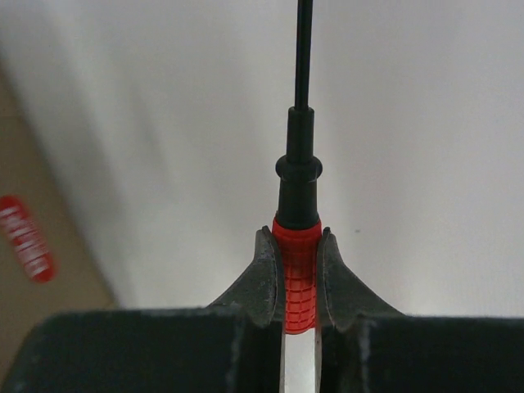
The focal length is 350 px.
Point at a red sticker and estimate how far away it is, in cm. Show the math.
Pixel: (11, 212)
Edge pixels: (1, 196), (48, 280)
Size in the image = sqrt((48 - 1)**2 + (280 - 196)**2) = 96 px
Actual size ~ 7.9 cm
Distance = focal length * actual size / size in the image = 350 * 7.9 / 96 = 28.8 cm
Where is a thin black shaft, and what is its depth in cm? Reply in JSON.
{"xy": [304, 15], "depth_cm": 10.9}
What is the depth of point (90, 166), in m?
0.34
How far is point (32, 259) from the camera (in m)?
0.29
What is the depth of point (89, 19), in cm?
30.4
